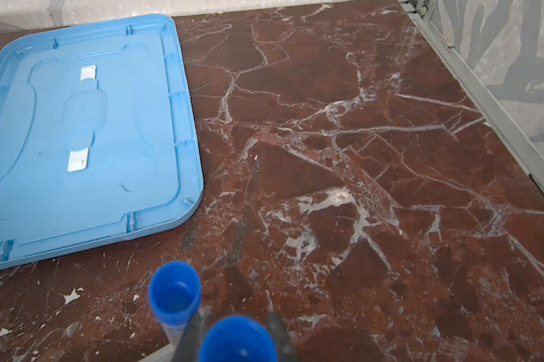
What gripper opening do I need for the blue cap at pixel [175, 280]? Use a full sentence. -> The blue cap at pixel [175, 280] has a width of 1.6 cm.
Give me the direct distance from the blue lid at pixel [73, 172] to the blue cap at pixel [175, 280]. Use a full sentence. -> The distance separating the blue lid at pixel [73, 172] and the blue cap at pixel [175, 280] is roughly 27.1 cm.
How far away from the viewer does the blue cap at pixel [175, 280] sit? Use a full sentence. -> The distance between the lens and the blue cap at pixel [175, 280] is 10.3 cm.
